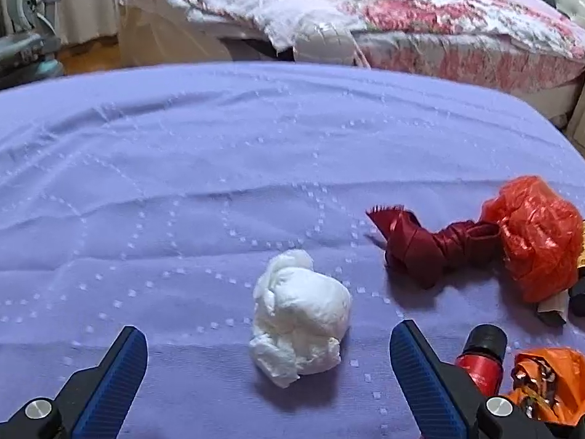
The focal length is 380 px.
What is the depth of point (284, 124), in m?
0.280
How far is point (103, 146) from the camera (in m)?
0.258
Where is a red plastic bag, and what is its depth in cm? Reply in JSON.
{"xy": [537, 223], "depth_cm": 14.9}
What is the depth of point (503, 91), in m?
0.881
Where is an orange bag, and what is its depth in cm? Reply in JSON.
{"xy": [555, 382], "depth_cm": 10.2}
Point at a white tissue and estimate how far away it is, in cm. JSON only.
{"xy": [301, 307], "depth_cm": 12.8}
